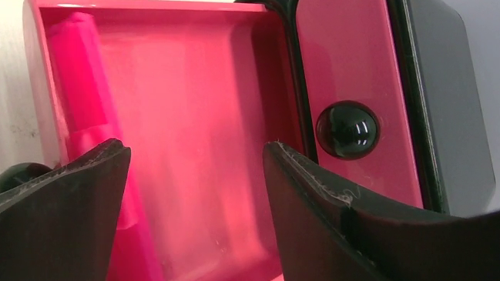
Must the jaws be moved left so they line up with the black knob at x=347, y=125? Answer: No.
Is the narrow pink plastic bar at x=72, y=36 beyond where the jaws end up after a 8 cm advance along their pointing direction? Answer: No.
Looking at the image, does the narrow pink plastic bar at x=72, y=36 sit to the right of the end effector? Answer: No.
Can you tell how far the black knob at x=347, y=125 is from the camera (centimetres)? Just the number. Answer: 16.4
